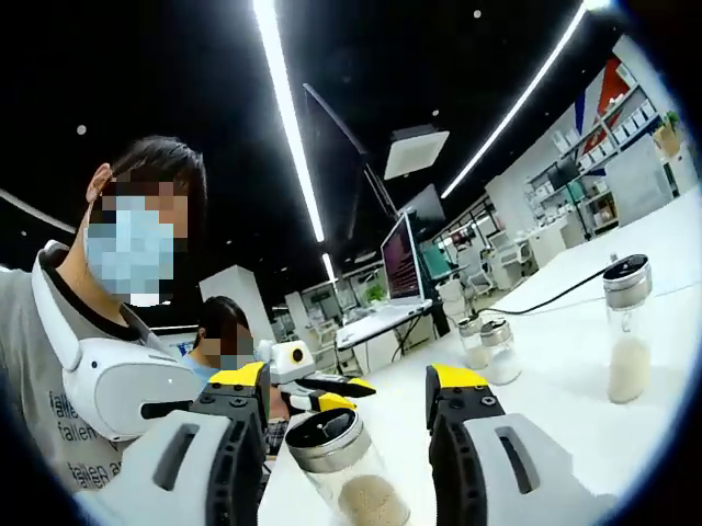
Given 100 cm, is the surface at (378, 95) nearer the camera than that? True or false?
False

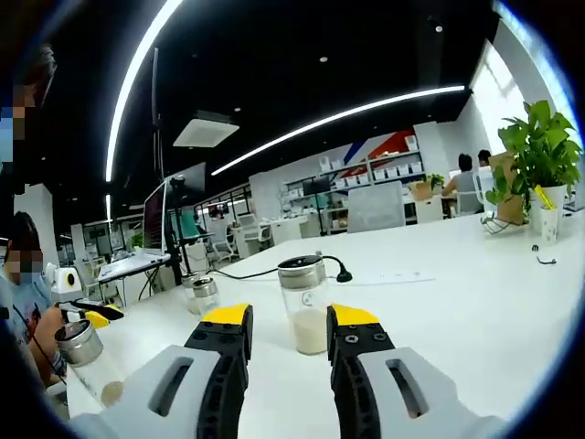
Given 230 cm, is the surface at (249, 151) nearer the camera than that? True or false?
False

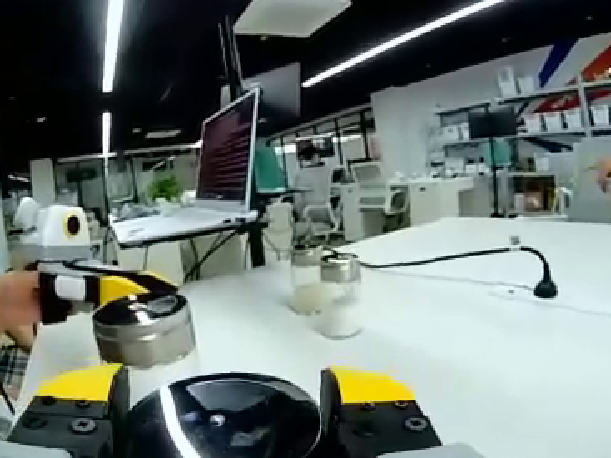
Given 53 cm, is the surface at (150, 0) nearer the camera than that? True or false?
False

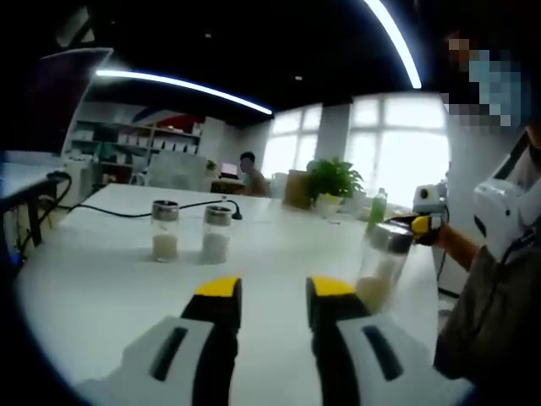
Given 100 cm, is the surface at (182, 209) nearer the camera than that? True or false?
True

